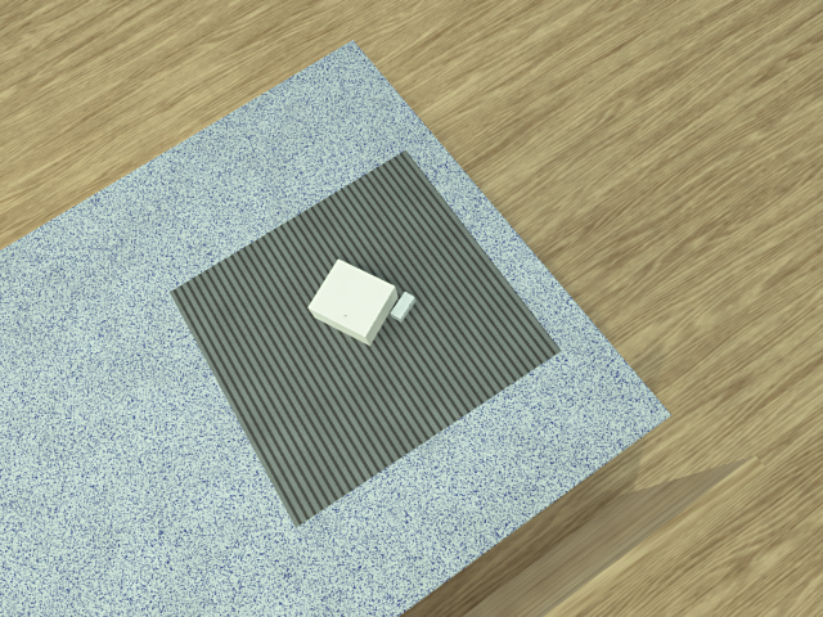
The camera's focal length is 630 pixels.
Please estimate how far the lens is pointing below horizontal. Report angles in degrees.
69 degrees

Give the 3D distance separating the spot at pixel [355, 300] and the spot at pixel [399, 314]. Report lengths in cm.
7 cm

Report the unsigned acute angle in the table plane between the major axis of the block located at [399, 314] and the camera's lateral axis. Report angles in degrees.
58 degrees

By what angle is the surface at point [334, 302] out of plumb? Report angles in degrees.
90 degrees

